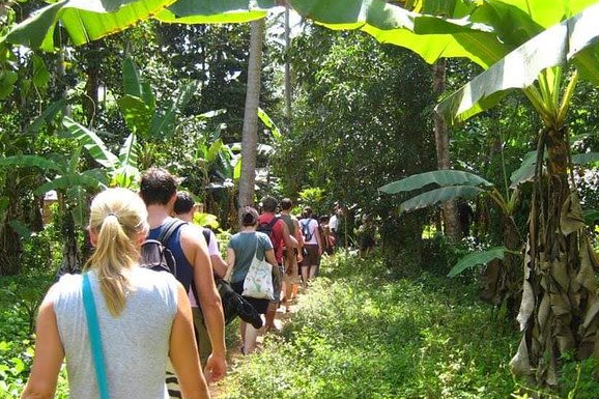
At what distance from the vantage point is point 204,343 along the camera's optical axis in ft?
15.8

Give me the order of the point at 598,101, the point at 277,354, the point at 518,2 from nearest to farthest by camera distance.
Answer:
the point at 518,2, the point at 277,354, the point at 598,101

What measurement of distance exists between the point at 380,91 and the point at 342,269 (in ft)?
13.0

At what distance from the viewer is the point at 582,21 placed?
12.7ft

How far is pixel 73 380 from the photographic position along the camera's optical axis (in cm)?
263

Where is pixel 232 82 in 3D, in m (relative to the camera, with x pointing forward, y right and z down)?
(30.42, -2.62, -4.60)

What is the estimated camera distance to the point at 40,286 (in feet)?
40.9

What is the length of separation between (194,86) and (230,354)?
25.7 ft

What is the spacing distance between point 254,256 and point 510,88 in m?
3.83

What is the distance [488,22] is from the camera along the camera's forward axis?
18.6 feet

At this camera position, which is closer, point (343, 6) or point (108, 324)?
point (108, 324)

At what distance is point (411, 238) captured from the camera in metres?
15.3

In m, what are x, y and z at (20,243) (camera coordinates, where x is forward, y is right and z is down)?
(15.19, -5.46, 0.85)

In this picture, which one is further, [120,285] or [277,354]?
[277,354]

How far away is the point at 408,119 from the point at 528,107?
134 inches

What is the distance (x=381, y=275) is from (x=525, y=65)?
10.9 m

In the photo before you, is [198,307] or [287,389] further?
[287,389]

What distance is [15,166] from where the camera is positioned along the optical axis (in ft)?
41.7

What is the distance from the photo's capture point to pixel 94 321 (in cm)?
261

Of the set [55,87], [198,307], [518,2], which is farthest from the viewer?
[55,87]

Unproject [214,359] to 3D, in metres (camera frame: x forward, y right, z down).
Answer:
(4.09, -0.45, 0.85)

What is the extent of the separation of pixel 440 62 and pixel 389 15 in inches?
318

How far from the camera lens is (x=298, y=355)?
7371 millimetres
